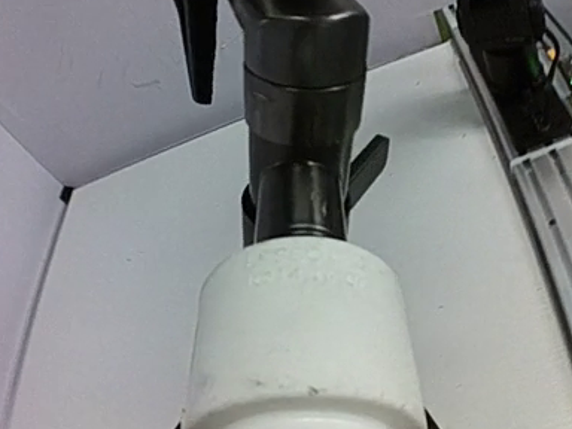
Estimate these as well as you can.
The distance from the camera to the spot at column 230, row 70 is 72.0cm.
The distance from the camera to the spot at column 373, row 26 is 66.7cm.
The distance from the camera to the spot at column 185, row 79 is 73.5cm.
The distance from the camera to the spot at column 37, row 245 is 83.0cm.
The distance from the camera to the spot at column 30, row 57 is 70.4cm.
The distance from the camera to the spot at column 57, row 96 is 76.1cm.
